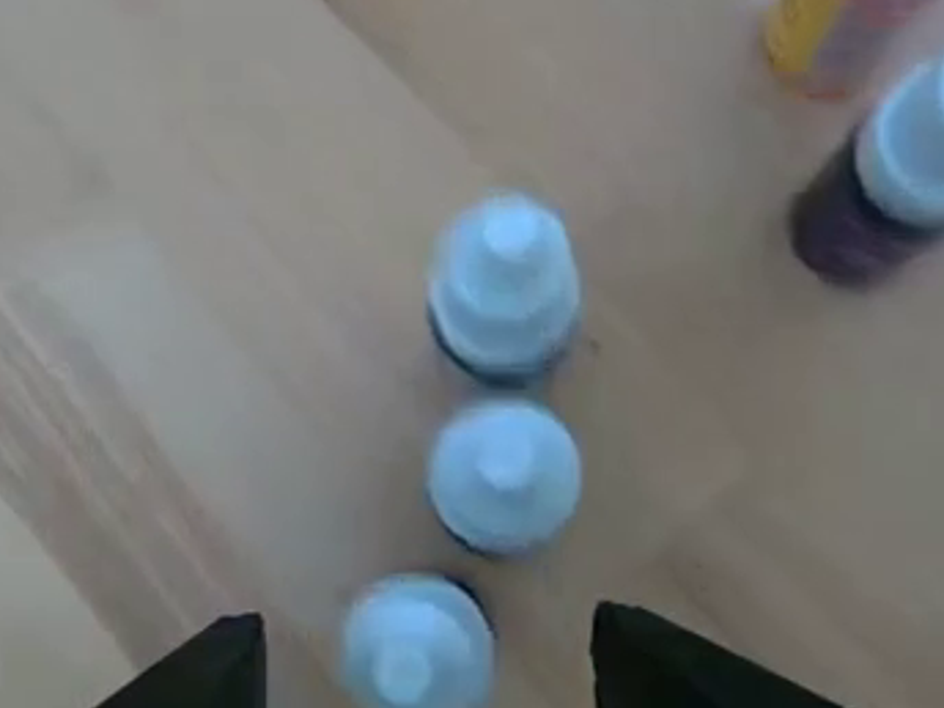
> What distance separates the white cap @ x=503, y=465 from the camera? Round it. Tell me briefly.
The camera is 0.09 metres from the white cap @ x=503, y=465.
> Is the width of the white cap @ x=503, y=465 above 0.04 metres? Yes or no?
no
